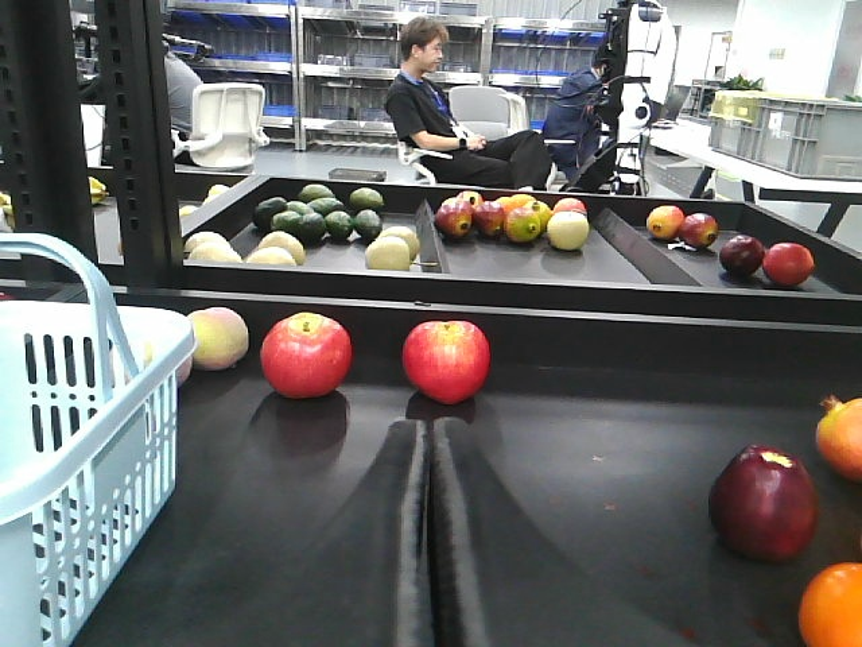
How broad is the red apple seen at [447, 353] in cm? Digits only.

9.5

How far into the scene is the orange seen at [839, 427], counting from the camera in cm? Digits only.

62.3

